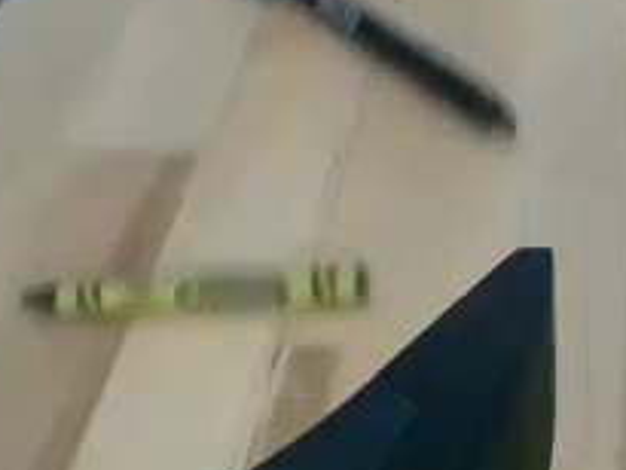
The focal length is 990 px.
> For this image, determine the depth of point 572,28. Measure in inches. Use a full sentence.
The range from the camera to point 572,28 is 11 in.
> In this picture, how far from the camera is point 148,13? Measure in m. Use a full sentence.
Point 148,13 appears at a camera distance of 0.34 m.
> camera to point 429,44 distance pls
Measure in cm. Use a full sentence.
The estimated depth of point 429,44 from the camera is 30 cm.
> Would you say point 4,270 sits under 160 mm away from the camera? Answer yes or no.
no
